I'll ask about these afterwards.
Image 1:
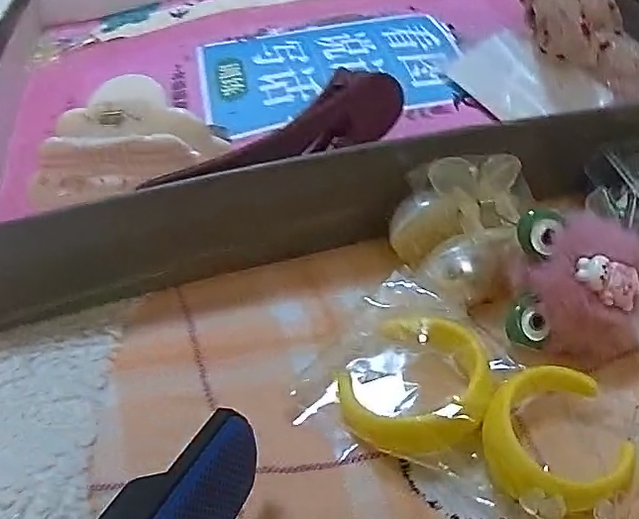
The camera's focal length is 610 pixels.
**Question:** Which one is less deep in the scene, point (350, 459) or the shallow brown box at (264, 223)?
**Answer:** point (350, 459)

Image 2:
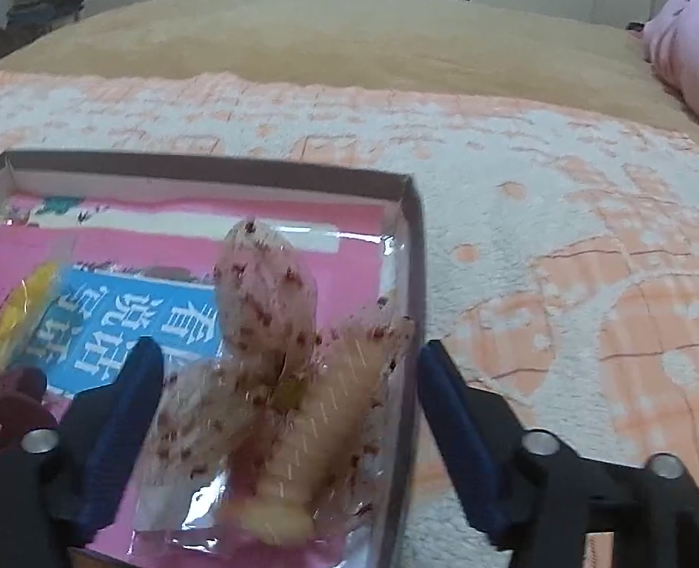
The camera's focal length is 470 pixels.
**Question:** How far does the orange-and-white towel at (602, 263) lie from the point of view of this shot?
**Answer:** 264 millimetres

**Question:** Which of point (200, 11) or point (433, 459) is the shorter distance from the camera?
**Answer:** point (433, 459)

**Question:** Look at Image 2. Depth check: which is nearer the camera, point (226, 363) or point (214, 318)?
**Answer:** point (226, 363)

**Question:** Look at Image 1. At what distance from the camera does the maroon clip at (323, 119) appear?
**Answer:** 191 millimetres

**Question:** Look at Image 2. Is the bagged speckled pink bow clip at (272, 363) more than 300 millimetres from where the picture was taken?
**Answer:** no

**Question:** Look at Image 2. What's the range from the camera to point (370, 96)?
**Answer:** 464 millimetres

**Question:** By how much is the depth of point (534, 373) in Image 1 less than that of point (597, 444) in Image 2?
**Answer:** 40 millimetres

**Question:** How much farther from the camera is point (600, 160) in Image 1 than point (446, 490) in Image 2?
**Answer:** 25 millimetres

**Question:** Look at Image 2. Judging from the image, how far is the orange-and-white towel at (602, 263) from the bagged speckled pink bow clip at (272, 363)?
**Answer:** 218 millimetres

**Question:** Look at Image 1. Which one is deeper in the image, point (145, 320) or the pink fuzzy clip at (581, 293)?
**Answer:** point (145, 320)

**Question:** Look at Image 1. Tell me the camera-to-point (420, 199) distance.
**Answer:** 171 millimetres

